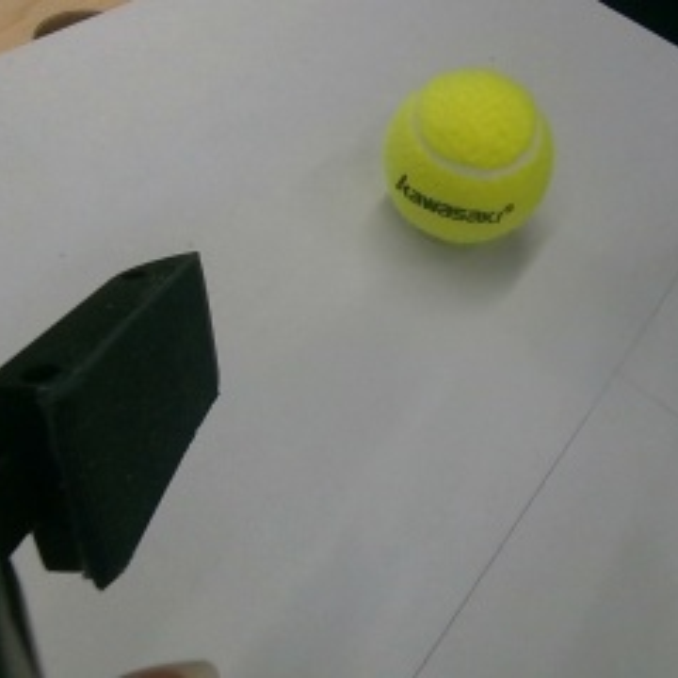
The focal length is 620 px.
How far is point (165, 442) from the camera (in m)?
0.09
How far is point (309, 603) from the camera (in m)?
0.18
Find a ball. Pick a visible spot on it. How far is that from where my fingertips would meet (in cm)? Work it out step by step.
Where the fingertips would meet: pixel (459, 312), depth ≈ 10.8 cm
Ball: pixel (470, 137), depth ≈ 21.6 cm
Forward = object depth - fingertip depth = 21.6 - 10.8 = 10.8 cm
Right of the fingertips ≈ 0.9 cm
Down from the fingertips ≈ -6.7 cm
Straight-line distance = √(forward² + right² + down²) = √(10.8² + 0.9² + (-6.7)²) = 12.7 cm
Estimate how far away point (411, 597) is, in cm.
18.7
